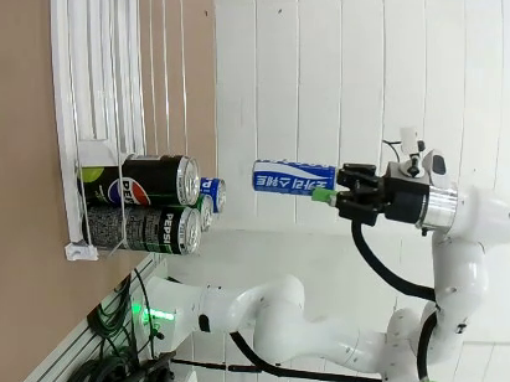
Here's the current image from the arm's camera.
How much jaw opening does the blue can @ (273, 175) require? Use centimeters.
Best guess: 5.1 cm.
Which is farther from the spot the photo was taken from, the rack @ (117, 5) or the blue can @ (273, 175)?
Looks like the blue can.
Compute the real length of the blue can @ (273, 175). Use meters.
0.129 m or so.
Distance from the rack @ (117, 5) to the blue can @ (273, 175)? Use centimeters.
34.9 cm or so.
